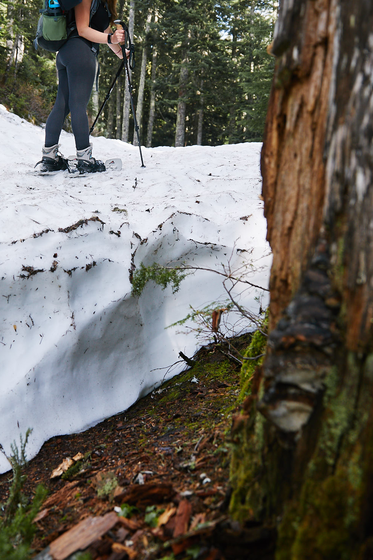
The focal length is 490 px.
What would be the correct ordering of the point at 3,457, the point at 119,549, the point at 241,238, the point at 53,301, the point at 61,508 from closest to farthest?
the point at 119,549
the point at 61,508
the point at 3,457
the point at 53,301
the point at 241,238

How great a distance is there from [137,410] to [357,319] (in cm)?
210

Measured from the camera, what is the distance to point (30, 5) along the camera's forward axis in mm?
17633

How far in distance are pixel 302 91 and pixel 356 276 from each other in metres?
0.60

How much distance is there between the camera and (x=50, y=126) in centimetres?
480

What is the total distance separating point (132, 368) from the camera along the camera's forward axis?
3.32 metres

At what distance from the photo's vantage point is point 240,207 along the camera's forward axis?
4.23 metres

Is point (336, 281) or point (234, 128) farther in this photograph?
point (234, 128)

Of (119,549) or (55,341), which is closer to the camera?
(119,549)

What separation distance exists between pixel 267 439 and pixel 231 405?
1180 millimetres

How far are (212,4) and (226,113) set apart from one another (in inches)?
220

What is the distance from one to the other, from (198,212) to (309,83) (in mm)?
2574

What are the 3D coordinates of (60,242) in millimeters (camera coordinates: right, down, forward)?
(-871, -266, 3296)

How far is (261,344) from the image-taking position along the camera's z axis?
8.71ft

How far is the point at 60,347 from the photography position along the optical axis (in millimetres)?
3005

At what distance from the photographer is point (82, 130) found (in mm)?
4834

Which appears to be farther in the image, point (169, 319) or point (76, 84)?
point (76, 84)

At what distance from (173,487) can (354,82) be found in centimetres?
158

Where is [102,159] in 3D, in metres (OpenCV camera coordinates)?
(-1.12, -1.61, 6.31)

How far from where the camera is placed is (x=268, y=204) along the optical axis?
1748 millimetres

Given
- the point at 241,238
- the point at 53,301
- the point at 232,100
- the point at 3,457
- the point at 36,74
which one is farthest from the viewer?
the point at 232,100

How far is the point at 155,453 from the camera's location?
2.43 m

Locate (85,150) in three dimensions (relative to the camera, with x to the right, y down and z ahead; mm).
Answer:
(-1082, -1385, 5019)
